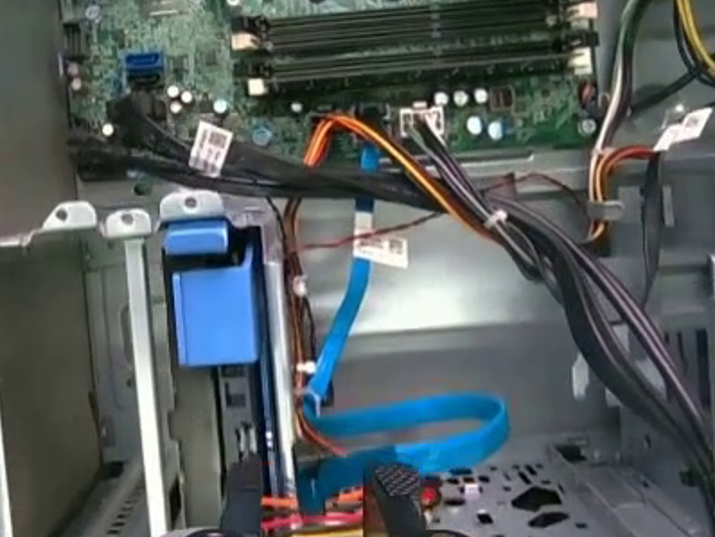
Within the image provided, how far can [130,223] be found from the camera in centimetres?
19.2

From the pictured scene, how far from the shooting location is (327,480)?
0.23m

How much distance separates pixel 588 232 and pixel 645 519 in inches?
4.91

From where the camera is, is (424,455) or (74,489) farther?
(74,489)

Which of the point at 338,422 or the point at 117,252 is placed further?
the point at 117,252

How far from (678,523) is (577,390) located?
58mm

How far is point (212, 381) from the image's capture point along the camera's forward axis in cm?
20.1

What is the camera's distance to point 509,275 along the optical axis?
362mm

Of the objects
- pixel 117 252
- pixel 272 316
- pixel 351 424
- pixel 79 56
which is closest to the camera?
pixel 272 316

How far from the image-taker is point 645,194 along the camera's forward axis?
0.28 metres

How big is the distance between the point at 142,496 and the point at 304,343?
9.4 centimetres

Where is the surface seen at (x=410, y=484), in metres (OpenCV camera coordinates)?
(0.010, 0.043, 0.148)

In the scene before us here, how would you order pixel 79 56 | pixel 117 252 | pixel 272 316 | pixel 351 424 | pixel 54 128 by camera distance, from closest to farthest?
pixel 272 316, pixel 351 424, pixel 54 128, pixel 79 56, pixel 117 252

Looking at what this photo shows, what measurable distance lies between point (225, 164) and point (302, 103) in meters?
0.08

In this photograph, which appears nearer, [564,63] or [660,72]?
[564,63]

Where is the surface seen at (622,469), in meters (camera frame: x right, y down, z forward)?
(0.118, 0.090, 0.344)

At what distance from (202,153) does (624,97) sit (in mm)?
195

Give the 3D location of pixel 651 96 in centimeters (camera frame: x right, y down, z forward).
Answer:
(13.7, -8.2, 34.8)

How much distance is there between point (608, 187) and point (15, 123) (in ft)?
0.81

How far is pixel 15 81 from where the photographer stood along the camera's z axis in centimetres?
24.0

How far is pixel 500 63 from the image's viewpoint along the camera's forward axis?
0.32 metres

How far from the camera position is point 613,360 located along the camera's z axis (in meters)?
0.24

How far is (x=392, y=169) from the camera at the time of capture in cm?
29.0
